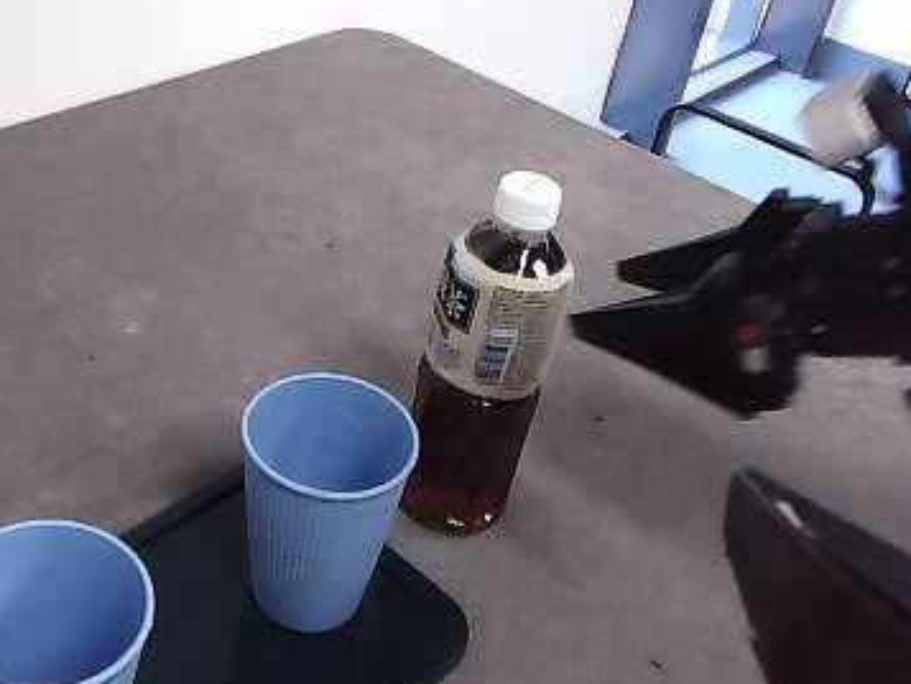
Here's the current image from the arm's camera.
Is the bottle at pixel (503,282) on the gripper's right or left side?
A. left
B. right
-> B
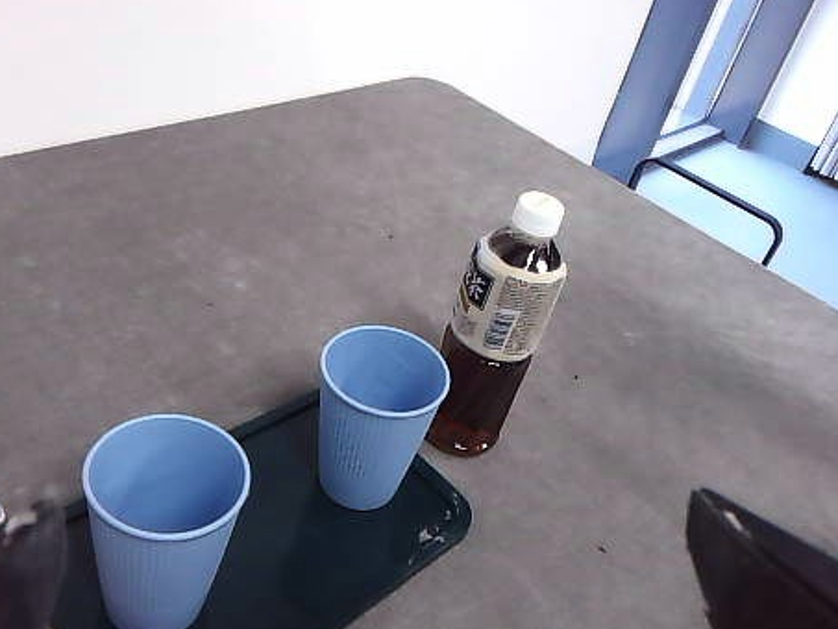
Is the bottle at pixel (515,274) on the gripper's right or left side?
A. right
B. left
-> A
